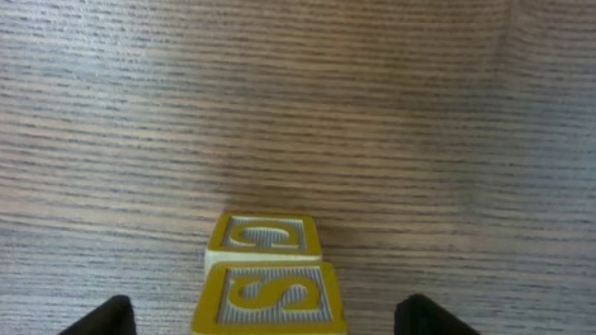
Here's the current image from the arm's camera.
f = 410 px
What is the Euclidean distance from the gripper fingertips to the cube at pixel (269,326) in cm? The fingertips are 1.7 cm from the cube at pixel (269,326).
